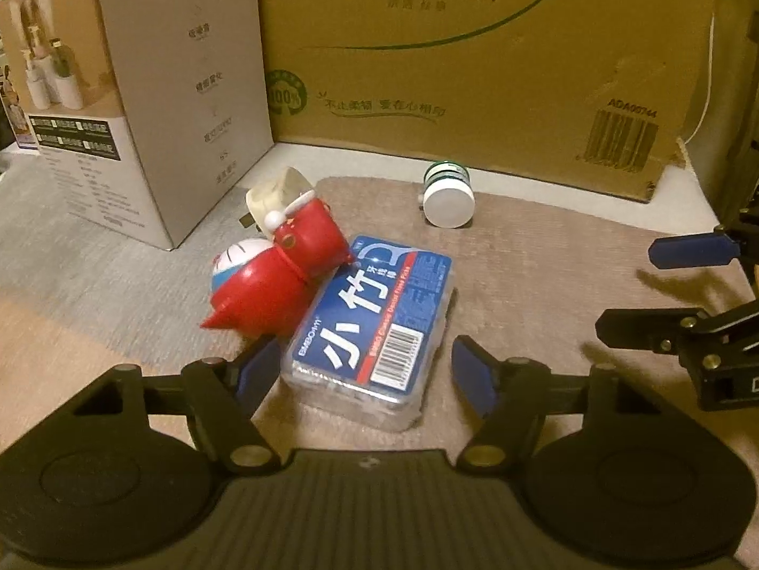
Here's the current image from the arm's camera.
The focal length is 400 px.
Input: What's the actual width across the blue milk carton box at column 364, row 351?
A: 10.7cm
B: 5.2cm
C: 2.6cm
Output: B
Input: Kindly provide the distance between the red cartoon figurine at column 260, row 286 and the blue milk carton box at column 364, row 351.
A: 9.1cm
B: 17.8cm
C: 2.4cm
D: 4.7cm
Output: D
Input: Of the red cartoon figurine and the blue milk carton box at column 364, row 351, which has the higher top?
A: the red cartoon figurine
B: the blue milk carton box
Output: A
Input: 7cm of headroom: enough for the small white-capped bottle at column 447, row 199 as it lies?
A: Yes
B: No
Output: A
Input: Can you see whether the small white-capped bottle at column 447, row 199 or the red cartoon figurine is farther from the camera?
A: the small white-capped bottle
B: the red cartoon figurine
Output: A
